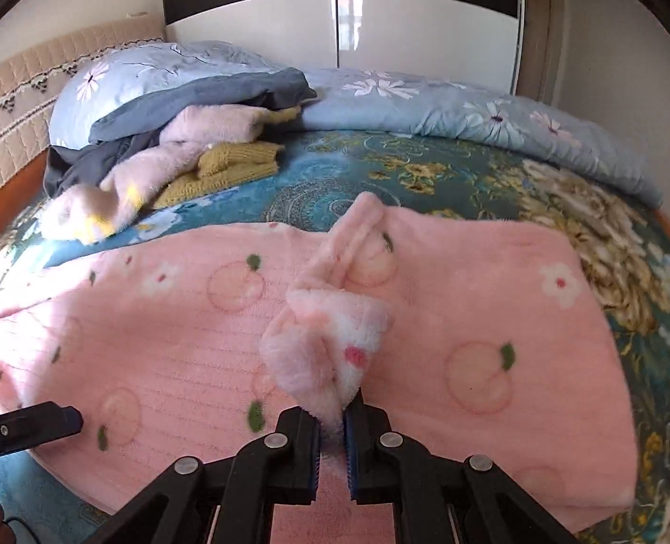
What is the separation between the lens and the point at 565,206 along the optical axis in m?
0.347

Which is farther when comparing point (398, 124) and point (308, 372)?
point (398, 124)

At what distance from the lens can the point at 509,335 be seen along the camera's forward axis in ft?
0.461

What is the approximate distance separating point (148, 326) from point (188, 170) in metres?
0.290

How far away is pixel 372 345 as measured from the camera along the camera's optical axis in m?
0.097

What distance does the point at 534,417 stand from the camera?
0.110m

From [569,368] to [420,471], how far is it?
0.434ft

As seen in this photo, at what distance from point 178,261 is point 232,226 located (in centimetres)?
5.7

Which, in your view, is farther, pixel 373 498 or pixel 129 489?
pixel 129 489

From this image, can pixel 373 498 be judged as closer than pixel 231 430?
Yes

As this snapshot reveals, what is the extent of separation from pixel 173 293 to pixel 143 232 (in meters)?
0.197

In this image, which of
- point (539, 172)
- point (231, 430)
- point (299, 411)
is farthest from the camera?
point (539, 172)

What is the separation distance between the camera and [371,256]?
0.171 meters

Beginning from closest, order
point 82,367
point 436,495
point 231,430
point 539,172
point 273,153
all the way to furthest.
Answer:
point 436,495 < point 231,430 < point 82,367 < point 273,153 < point 539,172

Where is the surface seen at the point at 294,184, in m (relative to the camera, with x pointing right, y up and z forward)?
(-0.051, 0.115, 0.366)

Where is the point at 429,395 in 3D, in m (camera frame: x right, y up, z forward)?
(0.047, -0.059, 0.128)

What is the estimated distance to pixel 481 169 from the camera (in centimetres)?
40.6

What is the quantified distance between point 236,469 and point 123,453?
0.422 feet

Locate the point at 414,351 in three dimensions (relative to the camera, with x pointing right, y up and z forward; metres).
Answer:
(0.041, -0.040, 0.142)

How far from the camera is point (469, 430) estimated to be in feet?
0.369

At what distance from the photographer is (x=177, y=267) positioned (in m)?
0.204

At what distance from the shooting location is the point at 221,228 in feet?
0.787

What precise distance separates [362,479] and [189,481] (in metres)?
0.044
